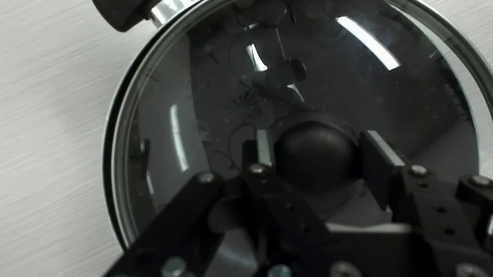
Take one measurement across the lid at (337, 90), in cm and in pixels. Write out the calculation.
Physical span ~ 23.7 cm
Edge pixels: (115, 122), (488, 69)
Apparent span = sqrt((488 - 115)**2 + (122 - 69)**2) = 377 px
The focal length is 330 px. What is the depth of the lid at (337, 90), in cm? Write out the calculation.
Distance = focal length * physical span / apparent span = 330 * 23.7 / 377 = 20.7 cm
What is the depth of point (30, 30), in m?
0.309
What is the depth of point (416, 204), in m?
0.099
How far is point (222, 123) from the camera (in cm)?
22.3
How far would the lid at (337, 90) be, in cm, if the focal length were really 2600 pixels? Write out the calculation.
Distance = focal length * physical span / apparent span = 2600 * 23.7 / 377 = 163.4 cm
